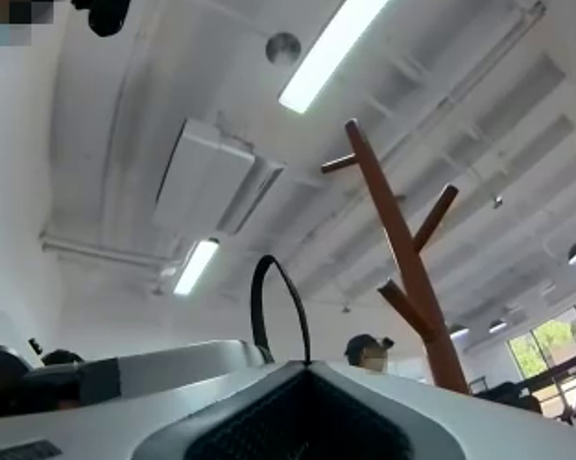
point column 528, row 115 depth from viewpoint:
2.43m.
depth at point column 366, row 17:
1.24m.
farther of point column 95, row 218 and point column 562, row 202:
Point column 562, row 202.
